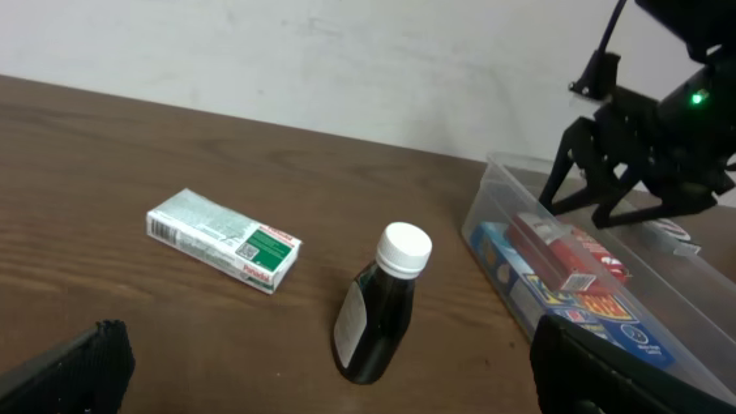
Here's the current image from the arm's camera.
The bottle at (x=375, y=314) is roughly 42 millimetres across.
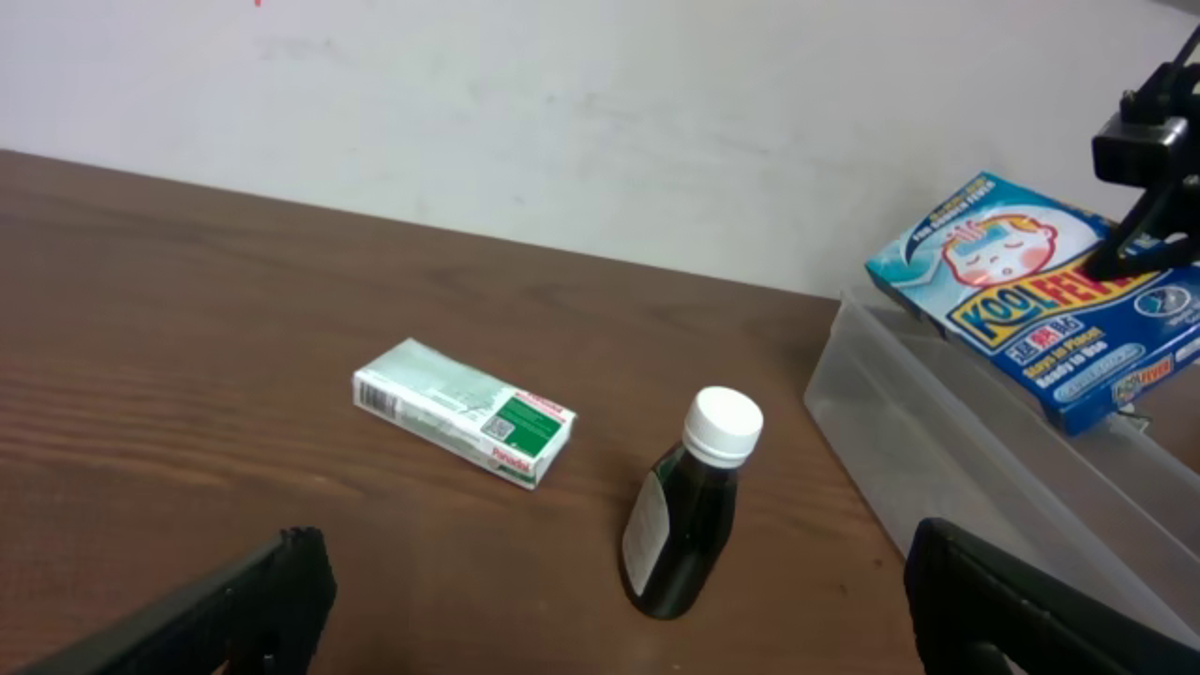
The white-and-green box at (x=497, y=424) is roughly 47 millimetres across.
